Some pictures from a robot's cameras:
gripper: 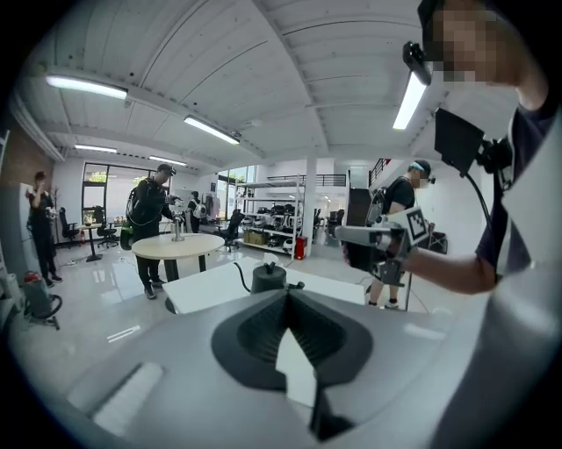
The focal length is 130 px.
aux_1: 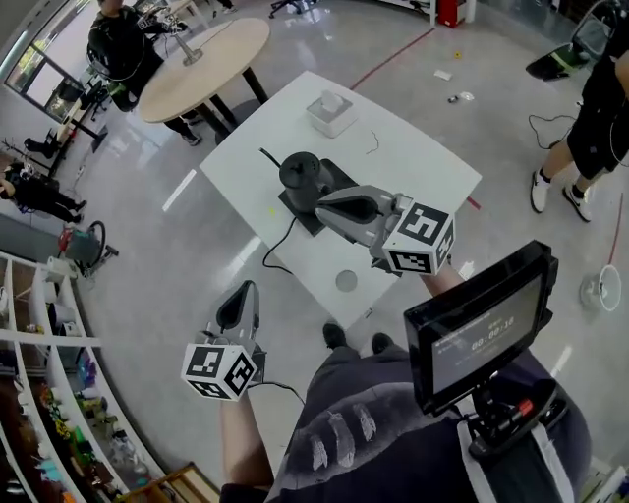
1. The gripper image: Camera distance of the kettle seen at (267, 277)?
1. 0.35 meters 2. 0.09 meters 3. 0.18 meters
1. 0.35 meters
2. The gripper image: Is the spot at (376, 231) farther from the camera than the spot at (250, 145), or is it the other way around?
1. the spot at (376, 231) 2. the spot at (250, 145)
2. the spot at (250, 145)
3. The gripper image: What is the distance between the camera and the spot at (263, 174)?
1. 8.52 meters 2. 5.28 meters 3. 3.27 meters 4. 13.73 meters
2. 5.28 meters
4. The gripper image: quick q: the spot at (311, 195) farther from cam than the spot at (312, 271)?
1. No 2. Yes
2. Yes
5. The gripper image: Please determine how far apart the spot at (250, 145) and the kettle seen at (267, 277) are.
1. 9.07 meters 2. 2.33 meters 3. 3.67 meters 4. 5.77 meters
3. 3.67 meters
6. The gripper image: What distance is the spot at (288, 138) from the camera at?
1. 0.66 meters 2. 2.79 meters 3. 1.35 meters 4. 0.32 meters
2. 2.79 meters
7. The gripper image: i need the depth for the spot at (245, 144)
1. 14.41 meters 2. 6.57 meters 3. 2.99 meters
3. 2.99 meters
